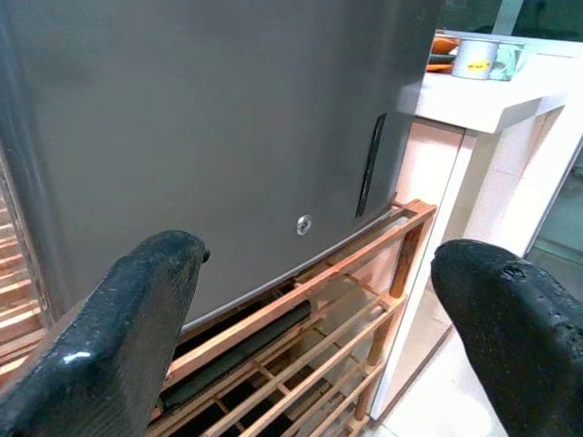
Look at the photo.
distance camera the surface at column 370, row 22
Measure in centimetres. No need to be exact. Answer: Around 31 centimetres.
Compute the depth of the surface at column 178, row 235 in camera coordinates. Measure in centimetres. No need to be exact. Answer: Around 9 centimetres.
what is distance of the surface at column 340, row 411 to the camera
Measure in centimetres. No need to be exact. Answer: Around 66 centimetres.
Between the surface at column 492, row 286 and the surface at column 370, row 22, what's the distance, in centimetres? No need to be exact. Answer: Around 29 centimetres.
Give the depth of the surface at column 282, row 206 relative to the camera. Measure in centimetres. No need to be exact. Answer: Around 32 centimetres.
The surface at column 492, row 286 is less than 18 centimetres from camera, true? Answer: Yes.
